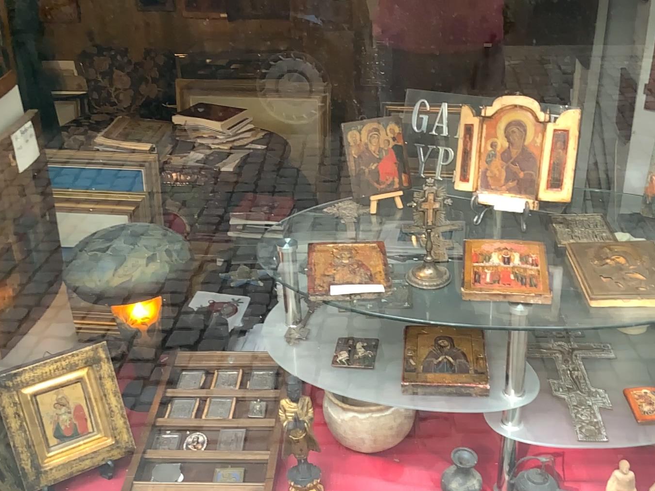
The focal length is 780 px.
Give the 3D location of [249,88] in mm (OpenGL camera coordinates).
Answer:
(-96, 192, -961)

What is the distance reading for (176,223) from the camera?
108 cm

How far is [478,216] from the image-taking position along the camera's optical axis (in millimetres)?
1381

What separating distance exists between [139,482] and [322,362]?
39cm

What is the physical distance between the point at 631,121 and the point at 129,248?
36.5 inches

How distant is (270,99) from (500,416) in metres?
0.69

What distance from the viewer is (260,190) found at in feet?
3.39

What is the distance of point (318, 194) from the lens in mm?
1020

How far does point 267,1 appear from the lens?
0.91m

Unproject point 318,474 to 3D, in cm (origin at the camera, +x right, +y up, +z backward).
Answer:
(-2, -42, -142)

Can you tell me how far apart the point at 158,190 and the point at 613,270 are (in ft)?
2.27

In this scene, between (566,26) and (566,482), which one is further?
(566,482)

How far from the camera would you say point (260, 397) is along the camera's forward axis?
1.59 meters

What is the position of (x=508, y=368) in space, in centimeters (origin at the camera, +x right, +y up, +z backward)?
(32, -22, -138)

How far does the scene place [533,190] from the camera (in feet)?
3.44

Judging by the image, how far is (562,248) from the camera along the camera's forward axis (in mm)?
1179

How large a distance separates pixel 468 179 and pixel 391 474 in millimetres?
653

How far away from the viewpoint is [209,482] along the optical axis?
4.60ft

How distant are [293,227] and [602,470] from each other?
72 cm

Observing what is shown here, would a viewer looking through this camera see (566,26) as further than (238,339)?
No
